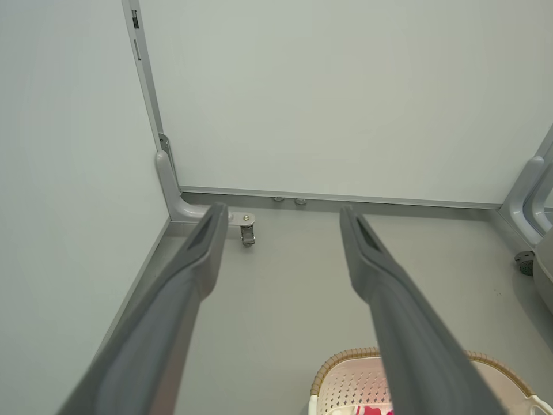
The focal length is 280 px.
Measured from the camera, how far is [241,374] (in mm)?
507

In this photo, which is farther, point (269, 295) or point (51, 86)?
point (269, 295)

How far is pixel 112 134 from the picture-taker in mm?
469

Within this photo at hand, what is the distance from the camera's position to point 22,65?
0.960 ft

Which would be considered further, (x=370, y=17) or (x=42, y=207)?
(x=370, y=17)

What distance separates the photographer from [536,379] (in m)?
0.497

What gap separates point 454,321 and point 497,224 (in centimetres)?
46.7

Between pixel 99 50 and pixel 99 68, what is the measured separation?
0.027m

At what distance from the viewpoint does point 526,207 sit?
79.5 centimetres

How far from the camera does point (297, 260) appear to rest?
74.0 centimetres

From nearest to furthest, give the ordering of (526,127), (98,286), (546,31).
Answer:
(98,286) < (546,31) < (526,127)

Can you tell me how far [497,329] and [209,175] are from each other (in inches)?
31.92

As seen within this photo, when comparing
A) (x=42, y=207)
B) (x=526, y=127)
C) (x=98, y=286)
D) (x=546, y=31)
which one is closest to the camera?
(x=42, y=207)

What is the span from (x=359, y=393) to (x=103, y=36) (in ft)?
2.319

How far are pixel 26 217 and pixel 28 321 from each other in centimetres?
12.1

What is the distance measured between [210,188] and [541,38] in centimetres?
87.1

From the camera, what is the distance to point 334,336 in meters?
0.572

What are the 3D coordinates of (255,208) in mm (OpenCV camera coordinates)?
(-67, 3, 921)

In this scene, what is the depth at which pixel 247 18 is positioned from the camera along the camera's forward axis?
59.0 centimetres

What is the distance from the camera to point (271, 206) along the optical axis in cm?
93.4

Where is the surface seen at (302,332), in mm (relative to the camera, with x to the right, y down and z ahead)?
(56, 263, 577)

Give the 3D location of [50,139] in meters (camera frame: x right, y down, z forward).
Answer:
(-0.278, -0.084, 0.337)

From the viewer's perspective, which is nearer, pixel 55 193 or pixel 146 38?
pixel 55 193
